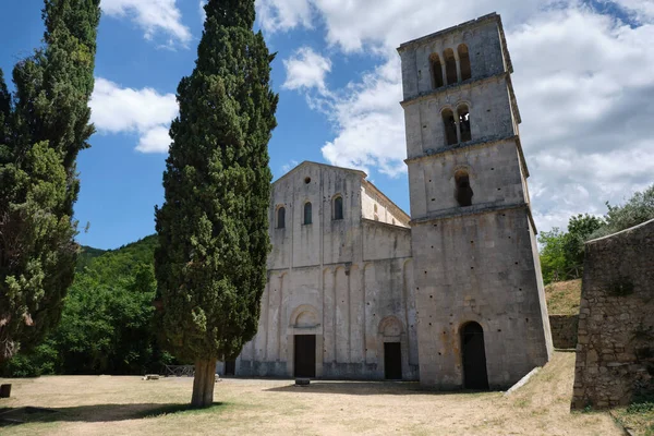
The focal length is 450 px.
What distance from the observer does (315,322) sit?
83.7 ft

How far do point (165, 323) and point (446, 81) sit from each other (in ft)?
55.3

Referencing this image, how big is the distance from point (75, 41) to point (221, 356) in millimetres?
10415

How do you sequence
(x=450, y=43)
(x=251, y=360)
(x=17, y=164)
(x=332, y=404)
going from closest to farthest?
(x=17, y=164), (x=332, y=404), (x=450, y=43), (x=251, y=360)

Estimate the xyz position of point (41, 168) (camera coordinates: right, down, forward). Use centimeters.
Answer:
(-732, -127, 1145)

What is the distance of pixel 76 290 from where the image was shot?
32250mm

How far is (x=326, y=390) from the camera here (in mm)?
17922

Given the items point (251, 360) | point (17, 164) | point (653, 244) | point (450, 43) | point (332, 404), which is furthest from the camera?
point (251, 360)

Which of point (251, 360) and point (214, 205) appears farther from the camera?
point (251, 360)

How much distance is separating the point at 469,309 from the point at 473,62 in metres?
11.5

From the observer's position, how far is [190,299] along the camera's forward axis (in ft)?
38.7

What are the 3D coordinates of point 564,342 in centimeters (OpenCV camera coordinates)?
(1334, 702, 2508)

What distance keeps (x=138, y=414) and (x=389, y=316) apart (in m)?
14.3

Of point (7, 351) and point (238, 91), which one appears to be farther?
point (238, 91)

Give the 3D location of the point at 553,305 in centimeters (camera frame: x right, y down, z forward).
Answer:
(1417, 550, 2792)

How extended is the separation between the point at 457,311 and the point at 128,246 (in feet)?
192

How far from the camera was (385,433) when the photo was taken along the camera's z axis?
9.05m

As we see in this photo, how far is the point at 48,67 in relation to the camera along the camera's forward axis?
41.3 feet

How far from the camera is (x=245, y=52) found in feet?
50.9

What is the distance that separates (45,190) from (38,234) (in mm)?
1144

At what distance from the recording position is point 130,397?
15922mm

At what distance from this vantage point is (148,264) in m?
40.4

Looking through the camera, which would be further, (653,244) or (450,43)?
(450,43)
